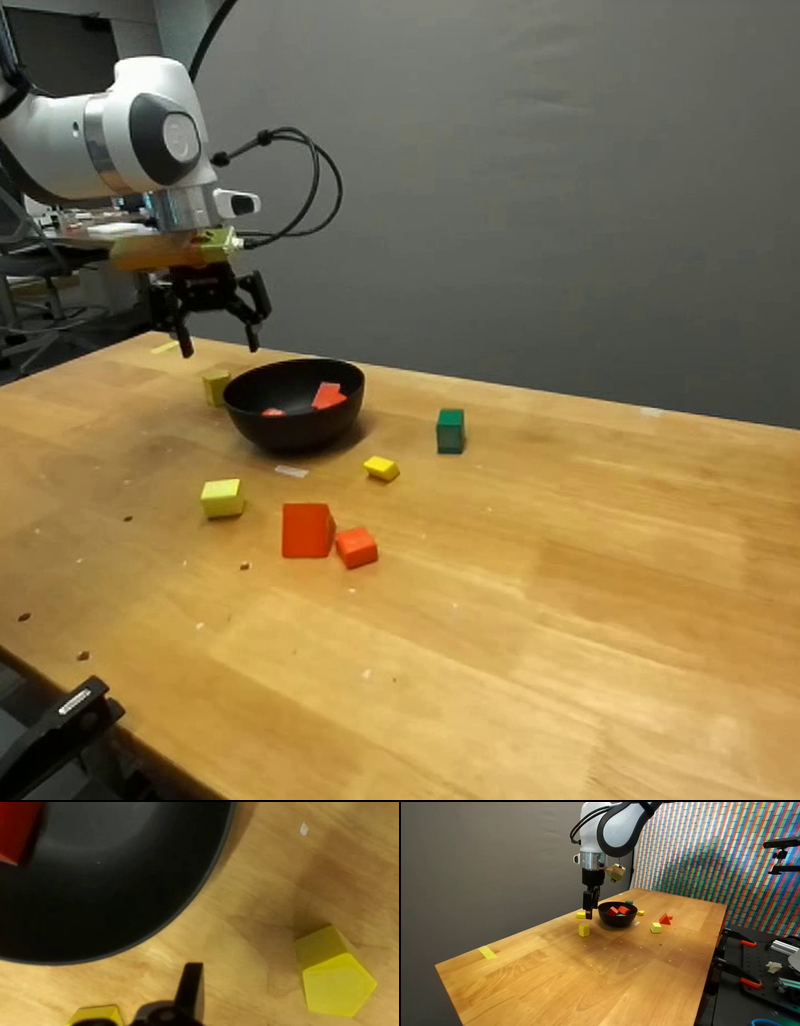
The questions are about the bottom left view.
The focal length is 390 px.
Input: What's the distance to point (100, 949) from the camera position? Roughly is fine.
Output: Looking through the camera, point (100, 949) is about 7 inches away.
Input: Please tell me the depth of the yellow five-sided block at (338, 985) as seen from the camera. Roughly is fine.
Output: The camera is separated from the yellow five-sided block at (338, 985) by 8 inches.
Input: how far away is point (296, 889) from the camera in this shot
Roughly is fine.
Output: The scene depth at point (296, 889) is 9 inches.
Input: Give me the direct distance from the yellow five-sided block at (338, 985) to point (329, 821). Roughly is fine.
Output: The vector from the yellow five-sided block at (338, 985) to point (329, 821) has a length of 3 inches.
